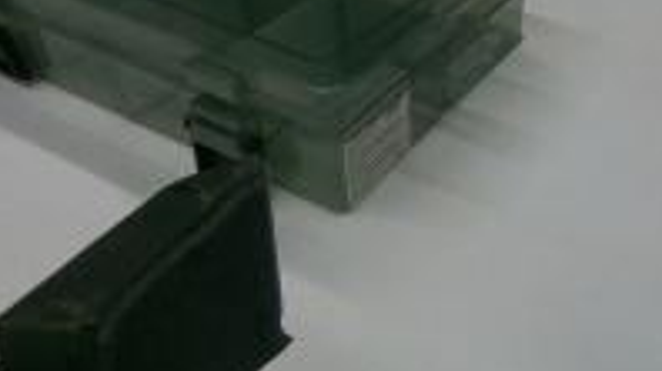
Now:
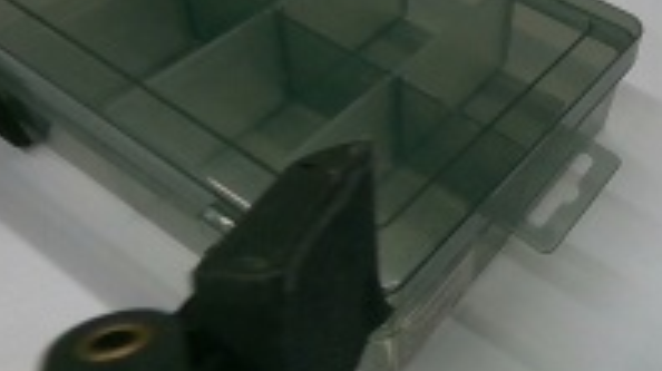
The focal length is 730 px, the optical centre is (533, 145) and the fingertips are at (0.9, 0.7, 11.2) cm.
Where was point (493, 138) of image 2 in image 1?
[408, 15]
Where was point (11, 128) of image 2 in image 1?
[18, 62]
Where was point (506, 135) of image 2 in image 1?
[419, 12]
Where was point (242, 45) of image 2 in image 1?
out of view
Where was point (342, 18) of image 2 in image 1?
out of view
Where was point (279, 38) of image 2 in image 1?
out of view
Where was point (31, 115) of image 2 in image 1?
[34, 48]
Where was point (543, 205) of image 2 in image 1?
[459, 62]
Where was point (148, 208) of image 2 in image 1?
[139, 116]
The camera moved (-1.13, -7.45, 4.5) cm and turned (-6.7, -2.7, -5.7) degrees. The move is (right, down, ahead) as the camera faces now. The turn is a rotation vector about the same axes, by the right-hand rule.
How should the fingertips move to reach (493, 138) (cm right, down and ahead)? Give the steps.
Same point in image 1: (408, 15)
Lens distortion: small
With the camera's turn undone = (408, 15) rotated by (6.7, 2.7, 5.7) degrees = (458, -85)
Parallax in y = -85 − 138 = -223 px
Pixels from centre = -85 − 145 = -230 px
Depth = (focal length × move down − pixels from centre × move ahead) ÷ parallax = (730 × (-7.45) − (-230) × 4.5) ÷ (-223) = (-5438.5 − (-1035)) ÷ (-223) = -4403.5 ÷ (-223) = 19.7 cm
Right of the camera = (x − centre x) × depth ÷ focal length = (493 − 533) × 19.7 ÷ 730 = -1.1 cm
Down from the camera = (y − centre y) × depth ÷ focal length = (138 − 145) × 19.7 ÷ 730 = -0.2 cm
Offset = (right, down, depth) − fingertips = (-1.1, -0.2, 19.7) − (0.9, 0.7, 11.2) = (-2.0, -0.9, 8.5) cm
Between the fingers? no
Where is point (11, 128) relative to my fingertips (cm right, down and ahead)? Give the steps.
Same point in image 1: (18, 62)
Lens distortion: small
With the camera's turn undone = (18, 62) rotated by (6.7, 2.7, 5.7) degrees = (71, -71)
Parallax in y = -71 − 128 = -199 px
Pixels from centre = -71 − 145 = -216 px
Depth = (focal length × move down − pixels from centre × move ahead) ÷ parallax = (730 × (-7.45) − (-216) × 4.5) ÷ (-199) = (-5438.5 − (-972)) ÷ (-199) = -4466.5 ÷ (-199) = 22.4 cm
Right of the camera ≈ -16.2 cm
Down from the camera ≈ -0.5 cm
Offset = (right, down, depth) − fingertips = (-16.2, -0.5, 22.4) − (0.9, 0.7, 11.2) = (-17.1, -1.2, 11.2) cm
Between the fingers? no
